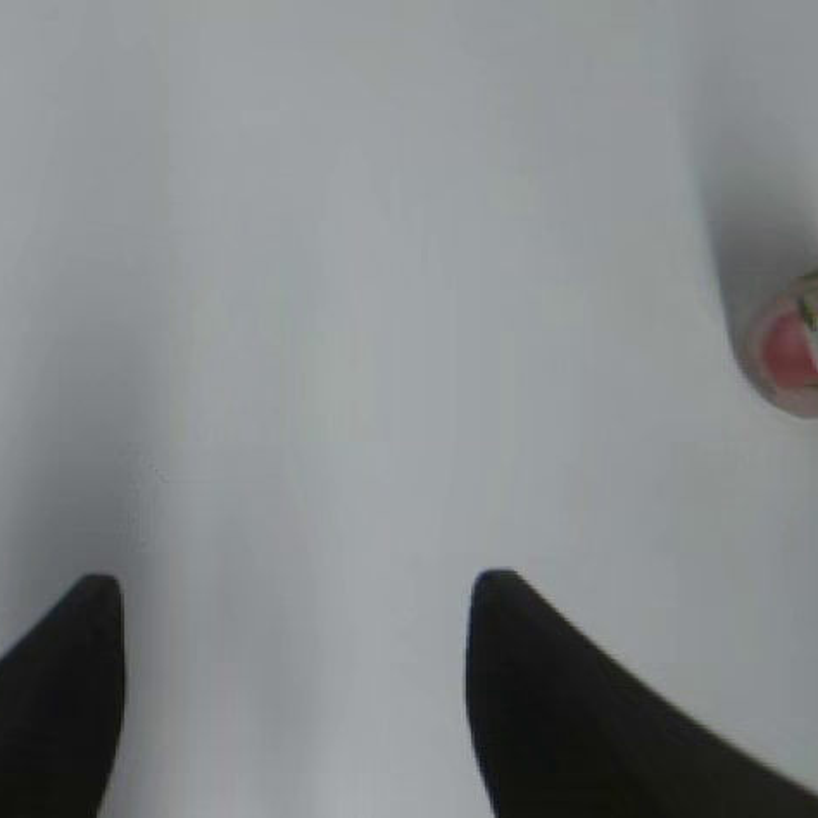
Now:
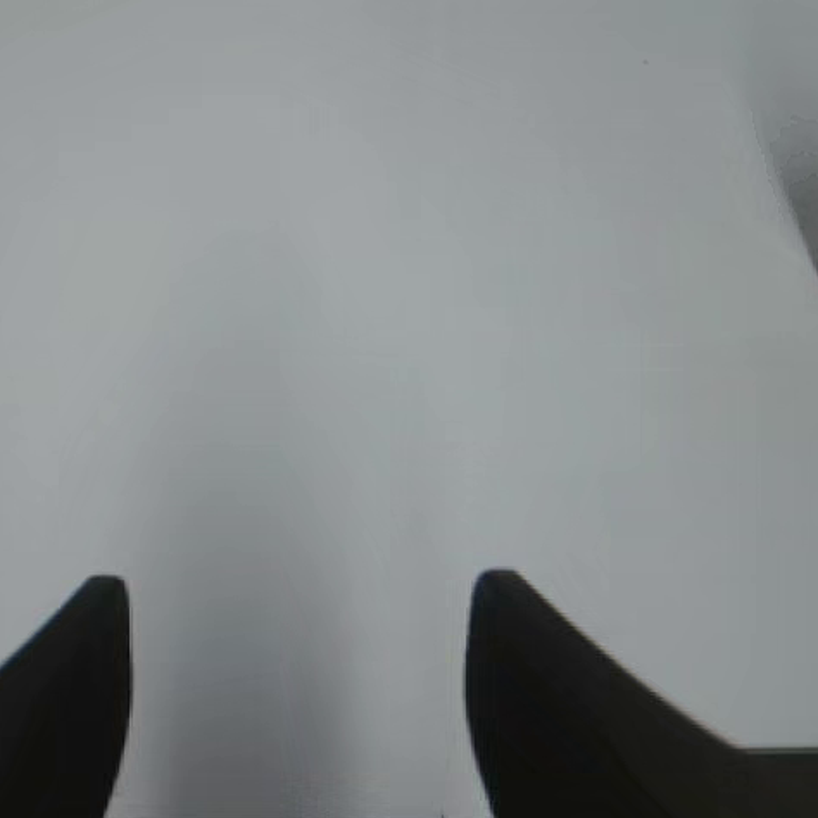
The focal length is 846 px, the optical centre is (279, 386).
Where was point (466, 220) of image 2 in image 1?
[377, 262]
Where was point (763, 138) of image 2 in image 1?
[704, 178]
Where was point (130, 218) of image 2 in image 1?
out of view
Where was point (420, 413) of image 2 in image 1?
[313, 516]
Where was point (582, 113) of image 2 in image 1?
[514, 125]
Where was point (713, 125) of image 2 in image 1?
[653, 155]
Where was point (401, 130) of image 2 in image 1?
[307, 129]
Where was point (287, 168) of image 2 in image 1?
[169, 172]
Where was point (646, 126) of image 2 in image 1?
[581, 151]
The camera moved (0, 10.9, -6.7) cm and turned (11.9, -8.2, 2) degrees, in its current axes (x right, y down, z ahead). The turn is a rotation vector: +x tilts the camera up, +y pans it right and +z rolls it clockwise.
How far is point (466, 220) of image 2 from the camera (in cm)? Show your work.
In image 1: (377, 262)
Lens distortion: small
Without the rotation = (377, 262) rotated by (-11.9, 8.2, -2) degrees = (500, 432)
Parallax in y = 432 - 220 = 212 px
Pixels from centre = 432 - 386 = 46 px
Depth = (focal length * move down - pixels from centre * move ahead) / parallax = (846 * 10.9 - 46 * (-6.7)) / 212 = (9221.4 - (-308.2)) / 212 = 9529.6 / 212 = 45.0 cm
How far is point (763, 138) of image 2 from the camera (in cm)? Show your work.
In image 1: (704, 178)
Lens distortion: small
Without the rotation = (704, 178) rotated by (-11.9, 8.2, -2) degrees = (846, 331)
Parallax in y = 331 - 138 = 193 px
Pixels from centre = 331 - 386 = -55 px
Depth = (focal length * move down - pixels from centre * move ahead) / parallax = (846 * 10.9 - (-55) * (-6.7)) / 193 = (9221.4 - 368.5) / 193 = 8852.9 / 193 = 45.9 cm
